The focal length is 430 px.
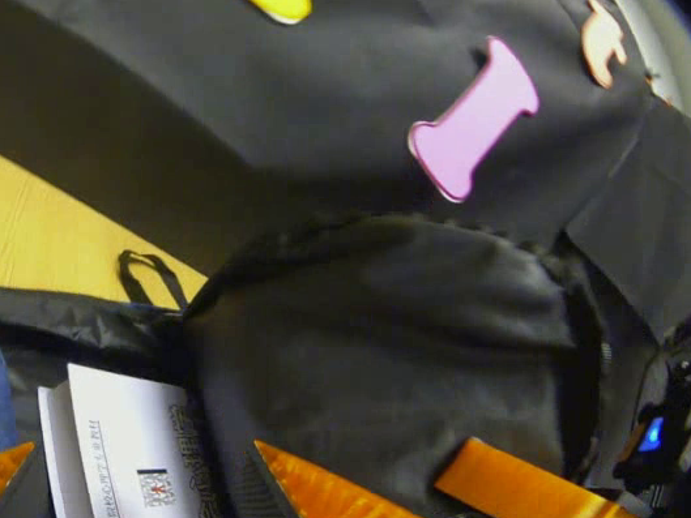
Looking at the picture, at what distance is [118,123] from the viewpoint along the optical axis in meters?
0.38

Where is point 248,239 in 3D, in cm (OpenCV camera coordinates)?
(-13.6, -3.2, 57.3)

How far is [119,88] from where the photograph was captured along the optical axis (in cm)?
35.9

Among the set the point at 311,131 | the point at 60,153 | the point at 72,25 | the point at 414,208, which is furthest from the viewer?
the point at 414,208

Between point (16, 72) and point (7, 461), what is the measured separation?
0.42m

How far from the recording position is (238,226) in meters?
0.55

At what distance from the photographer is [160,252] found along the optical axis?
1.722 ft

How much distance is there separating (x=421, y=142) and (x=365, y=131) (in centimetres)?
10.3

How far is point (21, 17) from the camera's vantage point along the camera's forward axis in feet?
0.83

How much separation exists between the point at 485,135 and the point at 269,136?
0.38 metres

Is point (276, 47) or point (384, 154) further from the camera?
point (384, 154)

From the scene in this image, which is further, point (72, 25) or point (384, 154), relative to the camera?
point (384, 154)

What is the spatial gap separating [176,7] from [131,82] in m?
0.11

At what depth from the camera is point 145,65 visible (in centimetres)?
36.1

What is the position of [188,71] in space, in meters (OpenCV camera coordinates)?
(-0.150, -0.239, 0.391)

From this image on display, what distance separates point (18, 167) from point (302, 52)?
0.38m

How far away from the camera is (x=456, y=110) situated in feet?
1.97

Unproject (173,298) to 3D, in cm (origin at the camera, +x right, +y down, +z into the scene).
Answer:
(-20.6, 5.4, 46.4)

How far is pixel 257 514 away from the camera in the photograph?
113mm

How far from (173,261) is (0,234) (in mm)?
282

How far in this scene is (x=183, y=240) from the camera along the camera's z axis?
53.1 centimetres

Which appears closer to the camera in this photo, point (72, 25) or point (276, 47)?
point (72, 25)

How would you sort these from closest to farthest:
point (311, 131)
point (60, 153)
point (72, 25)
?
point (72, 25) → point (60, 153) → point (311, 131)
